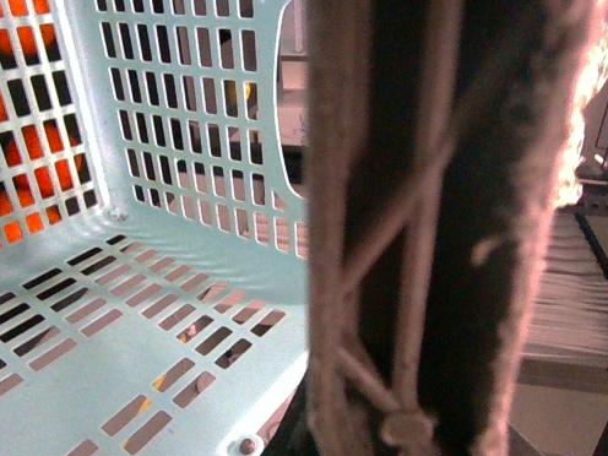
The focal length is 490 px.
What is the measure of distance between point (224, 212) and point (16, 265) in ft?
0.447

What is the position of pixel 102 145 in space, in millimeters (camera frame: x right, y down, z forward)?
(-139, -57, 342)

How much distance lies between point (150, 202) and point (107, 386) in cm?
15.0

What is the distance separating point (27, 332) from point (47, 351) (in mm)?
23

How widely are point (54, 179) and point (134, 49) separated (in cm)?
10.4

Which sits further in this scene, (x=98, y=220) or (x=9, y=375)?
(x=98, y=220)

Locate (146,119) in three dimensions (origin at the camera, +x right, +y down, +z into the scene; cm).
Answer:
(-10.0, -6.9, 31.5)

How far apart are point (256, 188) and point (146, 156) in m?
0.095

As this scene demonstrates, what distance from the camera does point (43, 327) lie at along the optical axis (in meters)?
0.274

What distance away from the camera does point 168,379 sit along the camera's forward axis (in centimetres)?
23.2

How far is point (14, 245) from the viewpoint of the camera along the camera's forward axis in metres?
0.313

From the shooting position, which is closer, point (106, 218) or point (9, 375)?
point (9, 375)

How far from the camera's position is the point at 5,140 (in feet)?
0.986

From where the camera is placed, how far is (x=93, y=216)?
35.3 cm

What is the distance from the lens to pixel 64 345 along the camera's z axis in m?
0.262

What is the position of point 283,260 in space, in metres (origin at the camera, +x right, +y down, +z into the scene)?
(-0.011, 0.019, 0.285)

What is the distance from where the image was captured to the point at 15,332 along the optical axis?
27.7cm

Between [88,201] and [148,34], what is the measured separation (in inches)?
5.44

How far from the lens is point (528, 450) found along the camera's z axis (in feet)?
0.197

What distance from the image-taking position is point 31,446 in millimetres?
215
